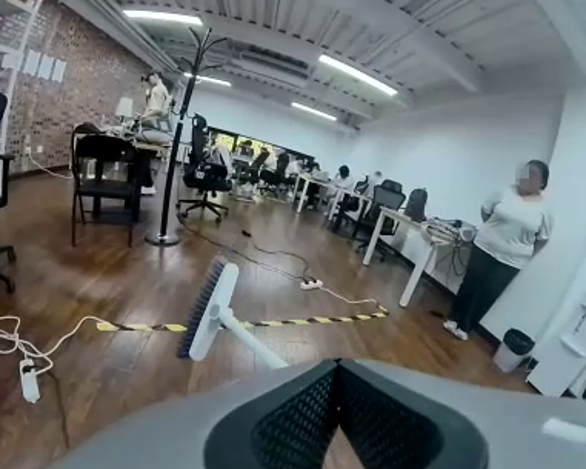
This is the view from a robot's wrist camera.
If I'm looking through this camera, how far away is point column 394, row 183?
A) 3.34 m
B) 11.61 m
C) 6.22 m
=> A)
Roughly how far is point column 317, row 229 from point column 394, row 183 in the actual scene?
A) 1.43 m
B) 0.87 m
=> A)
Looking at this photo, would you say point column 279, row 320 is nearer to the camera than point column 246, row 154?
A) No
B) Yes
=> B)
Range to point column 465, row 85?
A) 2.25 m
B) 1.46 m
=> A)
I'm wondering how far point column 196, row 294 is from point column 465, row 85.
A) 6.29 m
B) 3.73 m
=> B)
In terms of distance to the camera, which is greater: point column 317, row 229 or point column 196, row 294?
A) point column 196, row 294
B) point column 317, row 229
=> B)
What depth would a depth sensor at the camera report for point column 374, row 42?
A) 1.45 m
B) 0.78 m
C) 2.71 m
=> C)
